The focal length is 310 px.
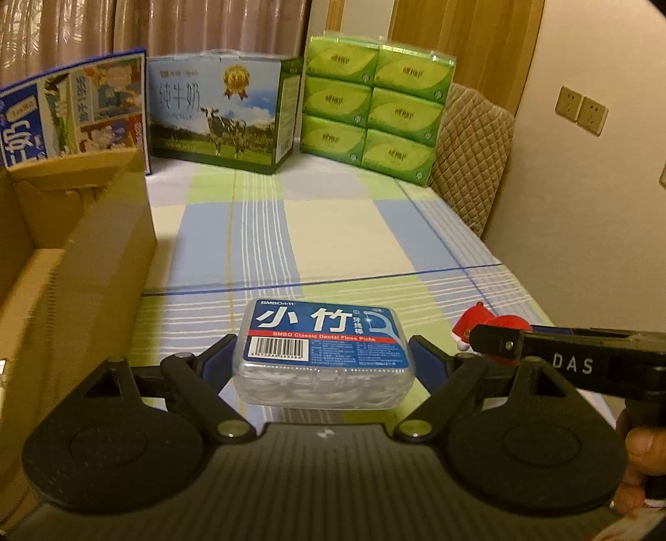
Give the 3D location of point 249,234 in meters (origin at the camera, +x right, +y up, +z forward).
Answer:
(-0.096, 0.037, 0.382)

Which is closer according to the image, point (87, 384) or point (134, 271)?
point (87, 384)

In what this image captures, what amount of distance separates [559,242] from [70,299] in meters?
0.99

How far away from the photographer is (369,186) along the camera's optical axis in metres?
0.53

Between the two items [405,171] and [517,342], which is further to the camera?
[405,171]

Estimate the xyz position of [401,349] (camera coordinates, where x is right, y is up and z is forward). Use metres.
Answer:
(0.034, -0.039, 0.134)

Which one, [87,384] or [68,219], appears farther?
[68,219]

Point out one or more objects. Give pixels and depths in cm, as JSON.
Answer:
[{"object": "bench", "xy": [333, 233], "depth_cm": 41.1}, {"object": "floss-pick box", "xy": [323, 353], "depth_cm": 12.6}]

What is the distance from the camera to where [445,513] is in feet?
0.12

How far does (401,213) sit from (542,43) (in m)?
0.80

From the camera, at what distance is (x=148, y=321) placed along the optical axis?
261 mm

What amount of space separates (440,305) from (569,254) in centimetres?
64.4

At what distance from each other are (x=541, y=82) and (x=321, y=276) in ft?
2.98

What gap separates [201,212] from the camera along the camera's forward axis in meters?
0.41

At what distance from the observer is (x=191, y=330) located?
26.4cm

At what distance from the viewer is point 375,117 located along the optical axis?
1.677 ft

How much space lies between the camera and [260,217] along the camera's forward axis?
41.3 cm

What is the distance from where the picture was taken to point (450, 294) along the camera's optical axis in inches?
13.86
